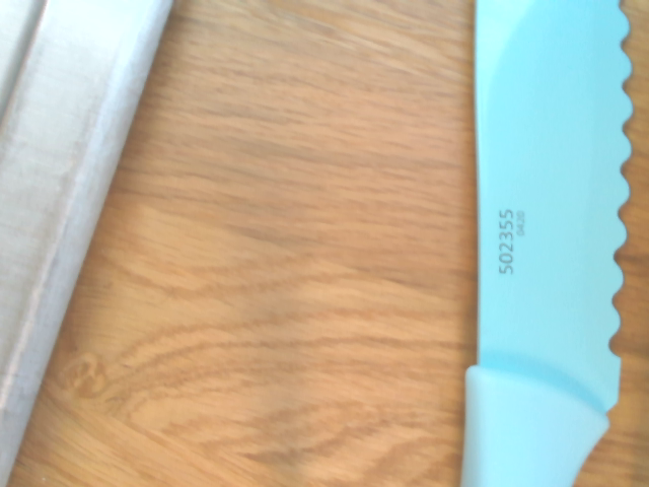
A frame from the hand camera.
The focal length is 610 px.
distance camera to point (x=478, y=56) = 160mm.
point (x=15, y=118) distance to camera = 141mm.
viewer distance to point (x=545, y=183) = 158mm.
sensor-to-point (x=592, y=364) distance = 155mm.
